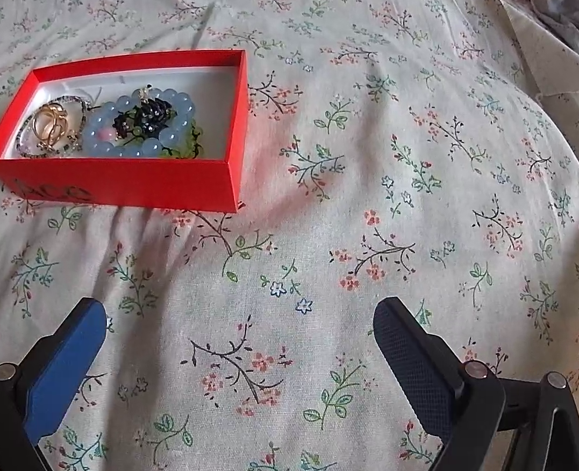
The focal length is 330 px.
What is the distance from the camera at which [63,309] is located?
0.17 metres

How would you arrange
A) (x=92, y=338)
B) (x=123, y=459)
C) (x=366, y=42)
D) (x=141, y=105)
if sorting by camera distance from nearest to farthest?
(x=92, y=338) < (x=123, y=459) < (x=141, y=105) < (x=366, y=42)

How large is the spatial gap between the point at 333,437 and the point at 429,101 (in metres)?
0.28

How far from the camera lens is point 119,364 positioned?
165mm

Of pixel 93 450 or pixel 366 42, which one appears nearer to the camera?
pixel 93 450

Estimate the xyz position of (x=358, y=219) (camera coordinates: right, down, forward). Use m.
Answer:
(0.044, -0.010, 0.210)

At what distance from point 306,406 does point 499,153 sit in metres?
0.26

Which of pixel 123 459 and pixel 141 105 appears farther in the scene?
pixel 141 105

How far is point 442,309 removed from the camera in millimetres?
196

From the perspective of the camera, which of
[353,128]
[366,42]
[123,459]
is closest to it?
[123,459]

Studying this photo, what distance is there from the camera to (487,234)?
0.719ft

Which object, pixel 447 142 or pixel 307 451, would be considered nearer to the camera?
pixel 307 451

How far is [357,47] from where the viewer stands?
29.1 cm

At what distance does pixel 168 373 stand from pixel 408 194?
0.19m

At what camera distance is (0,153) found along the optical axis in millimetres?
162

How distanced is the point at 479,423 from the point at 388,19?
1.414 ft

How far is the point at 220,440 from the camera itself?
5.72 inches

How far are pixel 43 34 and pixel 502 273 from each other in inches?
22.70

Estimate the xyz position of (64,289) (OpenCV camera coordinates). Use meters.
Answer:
(-0.143, 0.038, 0.176)

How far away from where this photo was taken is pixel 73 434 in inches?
5.36

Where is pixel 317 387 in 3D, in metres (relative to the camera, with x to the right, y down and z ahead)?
(0.017, 0.083, 0.167)

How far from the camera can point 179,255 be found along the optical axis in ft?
0.62

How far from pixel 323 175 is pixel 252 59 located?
13.2 cm
